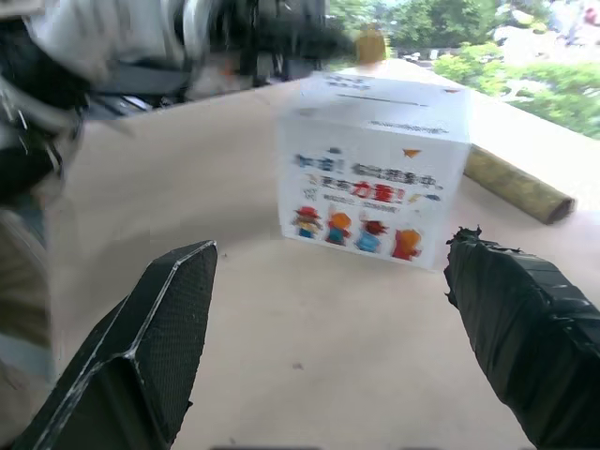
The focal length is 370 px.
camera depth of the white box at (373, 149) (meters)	0.31
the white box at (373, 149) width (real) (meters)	0.16
